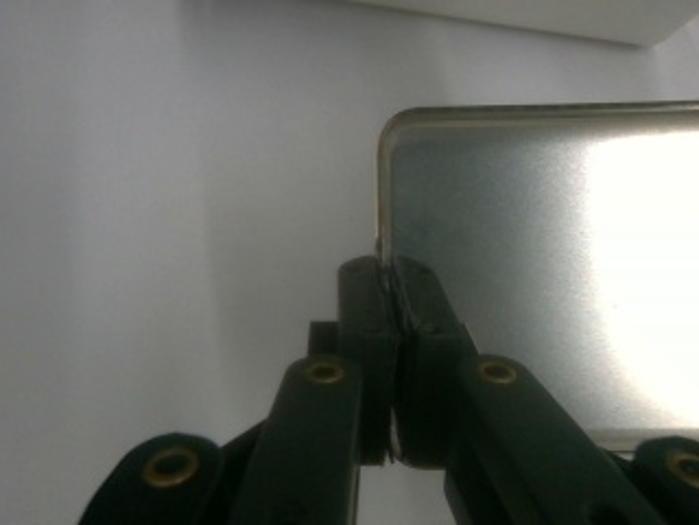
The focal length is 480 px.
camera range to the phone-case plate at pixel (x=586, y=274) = 0.116 metres
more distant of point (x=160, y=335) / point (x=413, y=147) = Point (x=160, y=335)
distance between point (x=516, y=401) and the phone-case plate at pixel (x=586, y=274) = 0.062 metres
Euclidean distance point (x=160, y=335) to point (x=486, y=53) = 0.226 metres
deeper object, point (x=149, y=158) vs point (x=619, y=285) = Point (x=149, y=158)
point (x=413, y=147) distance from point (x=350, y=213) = 0.089 metres
